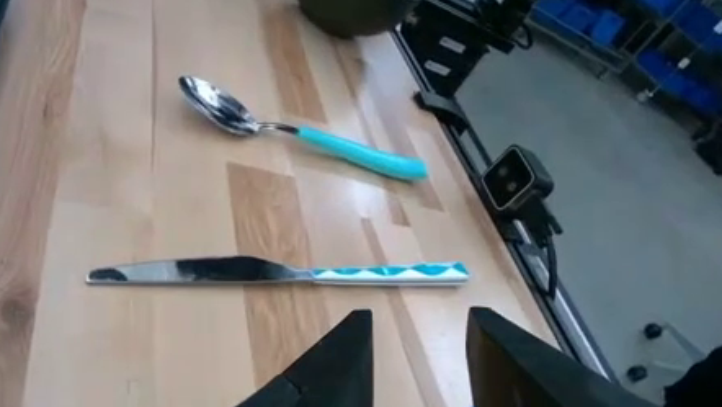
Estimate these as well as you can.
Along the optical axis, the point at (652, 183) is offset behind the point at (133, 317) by 3.02 m.
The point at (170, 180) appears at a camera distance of 0.30 m.
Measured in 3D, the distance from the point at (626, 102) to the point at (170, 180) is 4.75 m.
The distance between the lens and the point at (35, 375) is 0.19 m.
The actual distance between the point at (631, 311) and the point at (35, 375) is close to 2.19 m.
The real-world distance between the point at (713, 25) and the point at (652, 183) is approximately 1.64 m.
